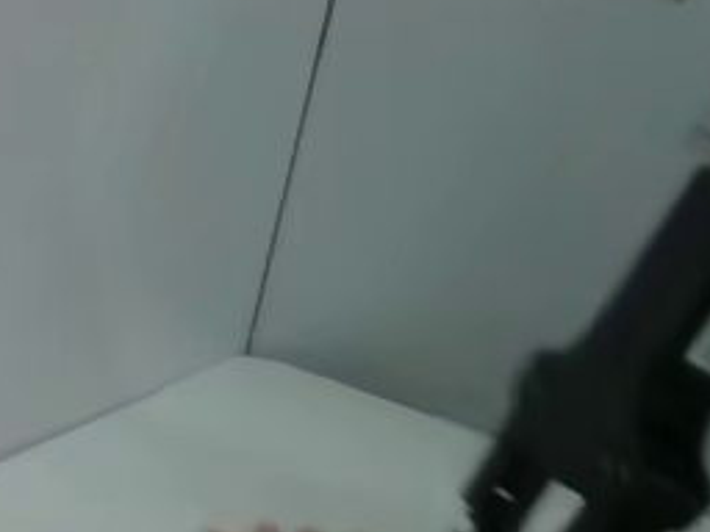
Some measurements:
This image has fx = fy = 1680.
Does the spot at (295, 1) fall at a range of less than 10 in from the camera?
no
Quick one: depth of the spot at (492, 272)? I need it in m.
The camera is 0.918 m from the spot at (492, 272).
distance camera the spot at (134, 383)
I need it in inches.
The spot at (134, 383) sits about 31.9 in away.
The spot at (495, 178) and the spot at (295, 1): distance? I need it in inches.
It comes to 5.7 in.
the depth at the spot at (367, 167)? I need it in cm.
Looks like 92.2 cm.
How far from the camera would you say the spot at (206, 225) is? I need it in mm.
It's about 835 mm away.
